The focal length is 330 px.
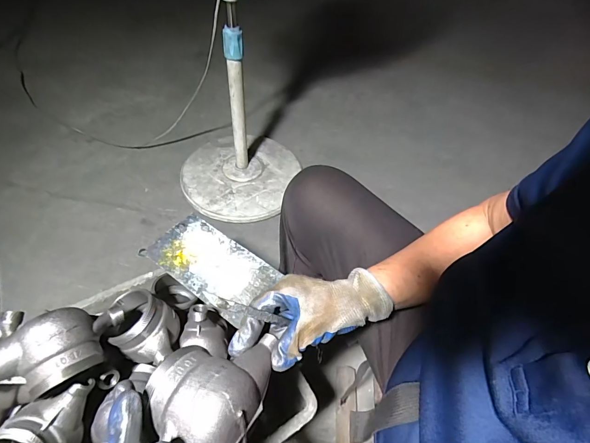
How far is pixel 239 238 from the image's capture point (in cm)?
94.8

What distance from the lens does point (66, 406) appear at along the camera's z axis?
37.7cm

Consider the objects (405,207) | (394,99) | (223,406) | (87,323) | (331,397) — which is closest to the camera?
(223,406)

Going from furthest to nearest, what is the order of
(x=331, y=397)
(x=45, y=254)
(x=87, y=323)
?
(x=45, y=254), (x=331, y=397), (x=87, y=323)

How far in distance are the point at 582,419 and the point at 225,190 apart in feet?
3.11

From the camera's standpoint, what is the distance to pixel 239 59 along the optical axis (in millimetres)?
768

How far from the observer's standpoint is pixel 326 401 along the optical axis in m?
0.70

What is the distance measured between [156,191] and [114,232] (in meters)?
0.18

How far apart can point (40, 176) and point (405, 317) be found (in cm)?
112.5

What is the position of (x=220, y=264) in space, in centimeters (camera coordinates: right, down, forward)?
(-13.2, 7.6, 58.8)

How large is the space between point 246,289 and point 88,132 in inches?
38.29

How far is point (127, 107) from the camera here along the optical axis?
1.27 metres

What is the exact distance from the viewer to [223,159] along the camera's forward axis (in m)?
1.09

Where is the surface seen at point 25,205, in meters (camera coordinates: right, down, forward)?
(-0.768, -0.047, 0.946)

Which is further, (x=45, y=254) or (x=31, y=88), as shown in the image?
(x=31, y=88)

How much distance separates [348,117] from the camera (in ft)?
4.81

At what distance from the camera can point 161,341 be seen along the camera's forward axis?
0.44 m

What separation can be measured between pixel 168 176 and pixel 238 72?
44.9cm

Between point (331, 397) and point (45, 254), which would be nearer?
point (331, 397)

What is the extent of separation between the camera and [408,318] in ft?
1.32

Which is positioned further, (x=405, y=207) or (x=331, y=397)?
(x=405, y=207)

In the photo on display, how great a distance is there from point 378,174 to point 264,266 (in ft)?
2.39

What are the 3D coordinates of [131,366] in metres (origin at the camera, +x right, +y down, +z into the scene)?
(-0.226, 0.200, 0.459)
